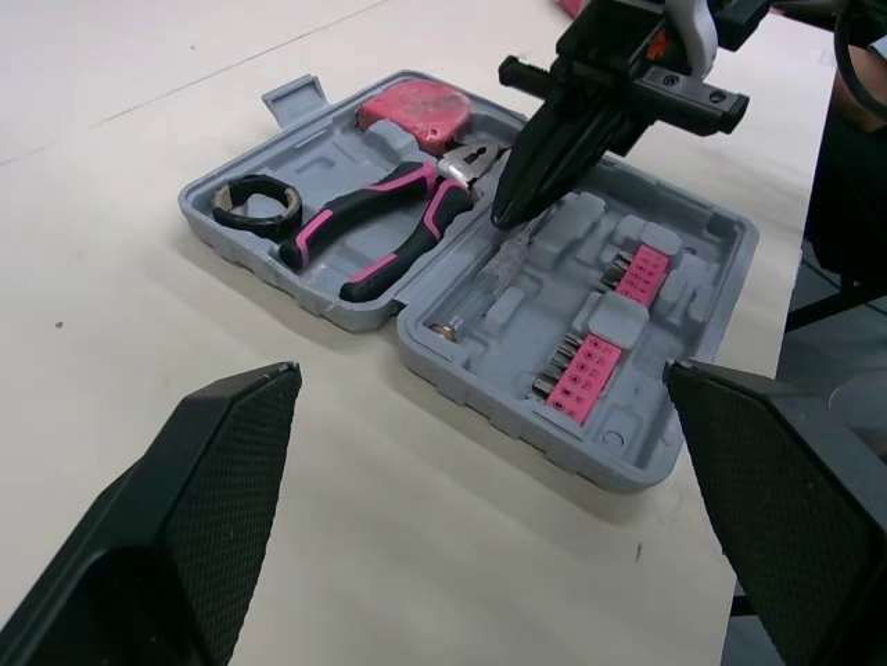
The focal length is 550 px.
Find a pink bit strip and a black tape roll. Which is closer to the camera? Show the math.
Pink bit strip: pixel (584, 380), depth ~ 22.1 cm
Black tape roll: pixel (232, 194), depth ~ 27.3 cm
Compare the depths: 22.1 < 27.3
Closer to the camera: pink bit strip
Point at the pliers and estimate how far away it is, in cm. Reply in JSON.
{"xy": [413, 181], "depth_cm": 28.7}
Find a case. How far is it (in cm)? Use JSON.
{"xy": [629, 440], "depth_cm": 21.5}
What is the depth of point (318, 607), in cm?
17.2
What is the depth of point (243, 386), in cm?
7.9
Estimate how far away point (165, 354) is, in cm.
22.3
